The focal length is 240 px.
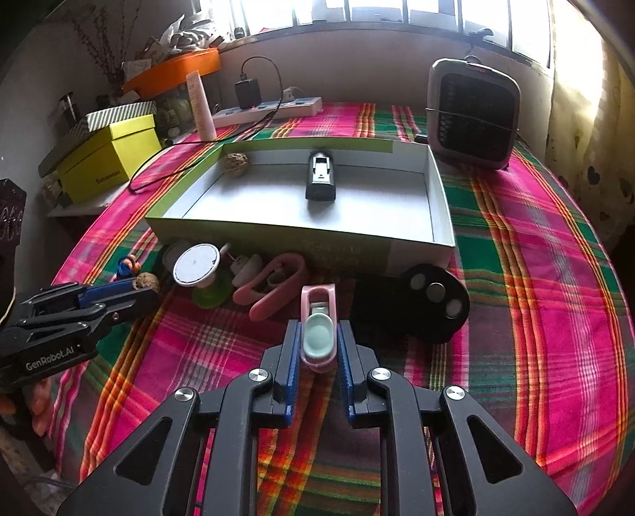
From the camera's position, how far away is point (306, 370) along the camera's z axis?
0.403 feet

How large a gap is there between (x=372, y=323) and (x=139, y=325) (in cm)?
17.0

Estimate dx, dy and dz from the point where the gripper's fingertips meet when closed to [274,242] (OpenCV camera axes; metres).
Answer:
(-0.028, -0.052, 0.027)

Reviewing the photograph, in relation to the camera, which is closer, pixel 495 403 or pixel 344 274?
pixel 495 403

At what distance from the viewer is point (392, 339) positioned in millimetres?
129

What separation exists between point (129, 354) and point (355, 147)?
10.91 inches

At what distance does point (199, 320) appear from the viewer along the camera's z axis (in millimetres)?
149

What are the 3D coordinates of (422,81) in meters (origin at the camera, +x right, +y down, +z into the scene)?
(0.255, -0.440, 0.418)

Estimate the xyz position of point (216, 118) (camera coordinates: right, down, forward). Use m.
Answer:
(-0.220, -0.327, 0.438)

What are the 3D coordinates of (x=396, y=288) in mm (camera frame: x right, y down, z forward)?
(47, 13, 137)

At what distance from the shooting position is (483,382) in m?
0.10

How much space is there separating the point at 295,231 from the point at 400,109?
452 mm

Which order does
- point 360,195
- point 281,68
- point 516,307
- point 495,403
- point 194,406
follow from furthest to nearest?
point 281,68, point 360,195, point 516,307, point 495,403, point 194,406

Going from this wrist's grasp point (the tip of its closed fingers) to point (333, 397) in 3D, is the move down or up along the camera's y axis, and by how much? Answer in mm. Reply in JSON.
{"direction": "down", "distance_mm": 30}

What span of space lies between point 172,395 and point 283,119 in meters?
0.47

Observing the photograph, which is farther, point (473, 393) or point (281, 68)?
point (281, 68)

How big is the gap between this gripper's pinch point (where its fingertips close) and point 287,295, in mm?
29

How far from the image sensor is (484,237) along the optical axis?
16.8 centimetres

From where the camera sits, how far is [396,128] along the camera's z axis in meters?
0.33

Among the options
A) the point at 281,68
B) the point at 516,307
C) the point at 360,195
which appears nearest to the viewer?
the point at 516,307

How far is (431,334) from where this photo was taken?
0.12 m

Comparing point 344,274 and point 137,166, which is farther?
point 137,166

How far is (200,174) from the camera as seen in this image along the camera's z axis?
23.6 cm

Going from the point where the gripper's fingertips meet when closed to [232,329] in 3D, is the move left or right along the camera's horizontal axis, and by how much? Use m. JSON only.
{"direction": "left", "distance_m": 0.053}

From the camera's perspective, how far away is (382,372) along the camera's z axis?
7.8 centimetres

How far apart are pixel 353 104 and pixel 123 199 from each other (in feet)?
1.62

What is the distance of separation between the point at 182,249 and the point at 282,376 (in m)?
0.14
